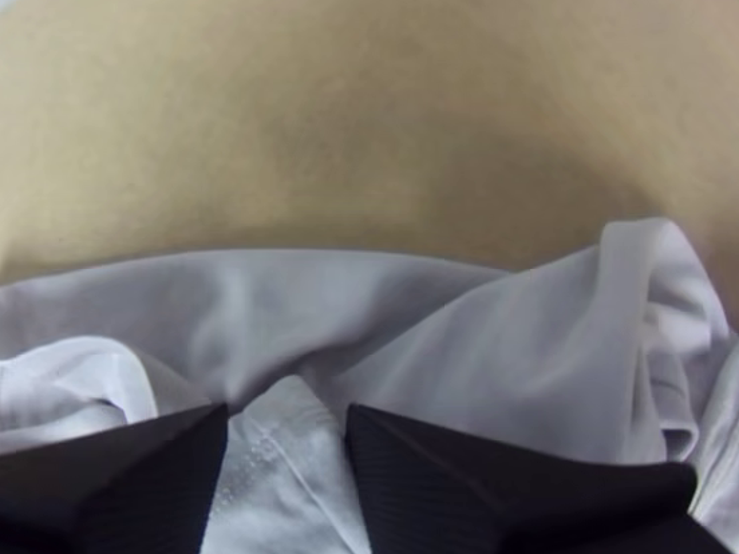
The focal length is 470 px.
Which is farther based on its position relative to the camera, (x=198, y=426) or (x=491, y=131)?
(x=491, y=131)

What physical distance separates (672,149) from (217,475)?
0.225m

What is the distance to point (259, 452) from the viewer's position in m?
0.105

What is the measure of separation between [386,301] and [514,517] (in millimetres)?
105

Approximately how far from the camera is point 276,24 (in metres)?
0.169

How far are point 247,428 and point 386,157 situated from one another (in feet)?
0.342

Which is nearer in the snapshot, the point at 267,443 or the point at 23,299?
the point at 267,443

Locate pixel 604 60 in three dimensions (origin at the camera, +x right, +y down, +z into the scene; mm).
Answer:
(116, -102, 183)

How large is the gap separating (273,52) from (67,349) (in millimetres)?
134

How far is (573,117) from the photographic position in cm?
17.5

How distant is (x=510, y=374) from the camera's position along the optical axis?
14.1cm

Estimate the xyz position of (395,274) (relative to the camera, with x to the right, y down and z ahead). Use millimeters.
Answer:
(8, -1, 147)

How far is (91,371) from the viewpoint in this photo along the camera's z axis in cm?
12.4

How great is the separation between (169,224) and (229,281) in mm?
36

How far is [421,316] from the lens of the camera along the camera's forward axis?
151mm

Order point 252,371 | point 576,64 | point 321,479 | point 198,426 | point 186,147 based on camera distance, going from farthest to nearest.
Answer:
1. point 576,64
2. point 186,147
3. point 252,371
4. point 321,479
5. point 198,426

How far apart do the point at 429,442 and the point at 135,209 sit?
0.133 m

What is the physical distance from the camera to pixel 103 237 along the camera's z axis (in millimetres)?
148

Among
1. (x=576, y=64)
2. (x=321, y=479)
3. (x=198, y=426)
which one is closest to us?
(x=198, y=426)

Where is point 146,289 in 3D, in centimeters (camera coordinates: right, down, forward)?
(-7.3, 0.4, 14.1)

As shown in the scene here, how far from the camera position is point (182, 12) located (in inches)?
6.58

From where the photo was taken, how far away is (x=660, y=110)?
7.19 inches

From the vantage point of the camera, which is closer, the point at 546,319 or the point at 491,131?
the point at 546,319
